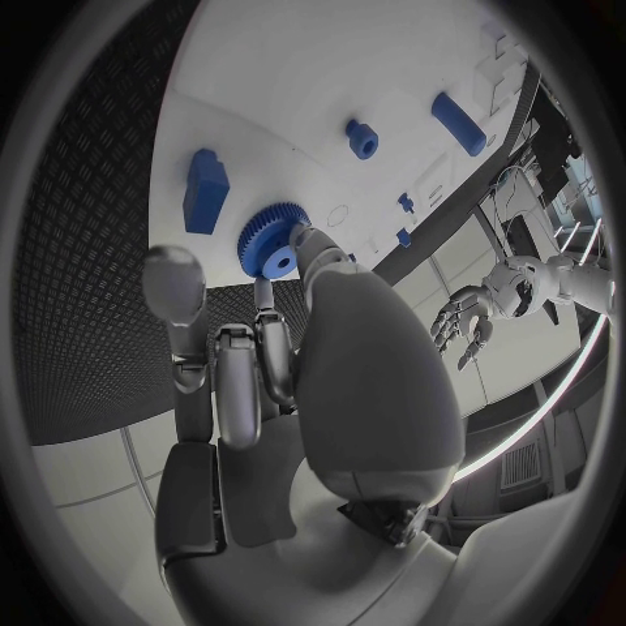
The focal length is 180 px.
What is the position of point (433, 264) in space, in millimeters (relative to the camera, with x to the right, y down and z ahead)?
(1020, -317, 1204)

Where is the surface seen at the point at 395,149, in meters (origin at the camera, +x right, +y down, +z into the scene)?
(0.073, -0.110, 0.112)

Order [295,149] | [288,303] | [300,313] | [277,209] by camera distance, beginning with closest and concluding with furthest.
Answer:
[295,149]
[277,209]
[288,303]
[300,313]

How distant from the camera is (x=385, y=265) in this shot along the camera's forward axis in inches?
17.69

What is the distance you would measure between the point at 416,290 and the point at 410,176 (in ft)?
4.736

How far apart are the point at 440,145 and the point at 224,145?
8.15 inches

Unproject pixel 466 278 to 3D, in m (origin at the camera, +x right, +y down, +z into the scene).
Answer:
(1.220, -0.212, 1.028)

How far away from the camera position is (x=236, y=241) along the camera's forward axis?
0.119 meters

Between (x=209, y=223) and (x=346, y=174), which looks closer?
(x=209, y=223)

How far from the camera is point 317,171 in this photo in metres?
0.104

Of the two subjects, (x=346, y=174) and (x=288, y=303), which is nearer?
(x=346, y=174)

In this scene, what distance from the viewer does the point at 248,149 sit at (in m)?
0.070

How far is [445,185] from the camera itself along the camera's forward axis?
19.8 cm

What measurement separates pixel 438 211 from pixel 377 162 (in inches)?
13.32

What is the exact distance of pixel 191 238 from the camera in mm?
91

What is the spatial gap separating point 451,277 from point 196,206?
1.591 m

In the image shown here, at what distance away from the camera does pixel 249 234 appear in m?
0.109

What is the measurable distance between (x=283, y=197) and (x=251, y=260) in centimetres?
4.3

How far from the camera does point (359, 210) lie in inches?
6.65

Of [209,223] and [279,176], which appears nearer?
[209,223]

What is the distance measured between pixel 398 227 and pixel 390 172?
14.8 cm

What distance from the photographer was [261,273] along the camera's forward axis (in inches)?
5.63

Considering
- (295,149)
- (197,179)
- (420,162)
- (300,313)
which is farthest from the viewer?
(300,313)
